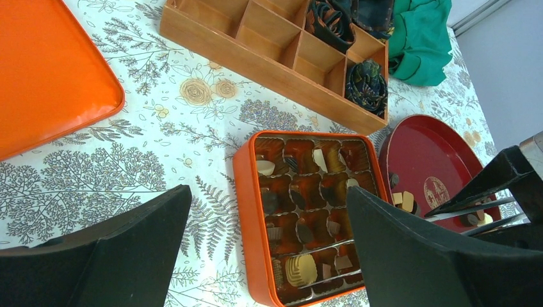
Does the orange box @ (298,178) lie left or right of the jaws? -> right
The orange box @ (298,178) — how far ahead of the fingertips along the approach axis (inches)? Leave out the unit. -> 4.5
